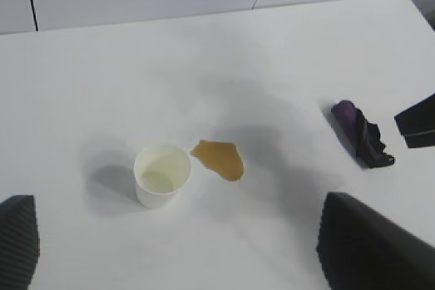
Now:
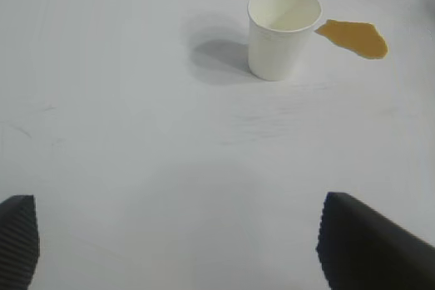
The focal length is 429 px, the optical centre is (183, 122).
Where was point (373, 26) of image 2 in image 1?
[234, 145]
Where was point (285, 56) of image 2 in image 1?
[165, 199]
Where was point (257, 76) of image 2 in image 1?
[144, 206]
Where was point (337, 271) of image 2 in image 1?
on the gripper
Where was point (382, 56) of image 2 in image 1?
[239, 178]
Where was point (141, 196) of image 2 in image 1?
out of view
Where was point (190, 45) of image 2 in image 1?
[85, 173]
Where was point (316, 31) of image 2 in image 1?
[191, 153]
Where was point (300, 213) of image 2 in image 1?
out of view
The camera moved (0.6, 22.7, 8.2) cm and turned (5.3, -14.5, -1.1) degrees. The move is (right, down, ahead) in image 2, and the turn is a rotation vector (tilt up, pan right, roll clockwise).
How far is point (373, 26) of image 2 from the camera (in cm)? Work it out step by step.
Same point in image 1: (234, 145)
Lens distortion: small
Without the rotation = (234, 145) rotated by (-5.3, 14.5, 1.1) degrees = (350, 190)
Shift in y = 190 - 26 = 164 px
Pixels from centre = 190 - 122 = 68 px
Depth = (focal length × move down - pixels from centre × move ahead) / shift = (429 × 22.7 - 68 × 8.2) / 164 = (9738.3 - 557.6) / 164 = 9180.7 / 164 = 56.0 cm
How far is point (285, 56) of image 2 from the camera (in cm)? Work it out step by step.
Same point in image 1: (165, 199)
Lens distortion: small
Without the rotation = (165, 199) rotated by (-5.3, 14.5, 1.1) degrees = (274, 244)
Shift in y = 244 - 56 = 188 px
Pixels from centre = 244 - 122 = 122 px
Depth = (focal length × move down - pixels from centre × move ahead) / shift = (429 × 22.7 - 122 × 8.2) / 188 = (9738.3 - 1000.4) / 188 = 8737.9 / 188 = 46.5 cm
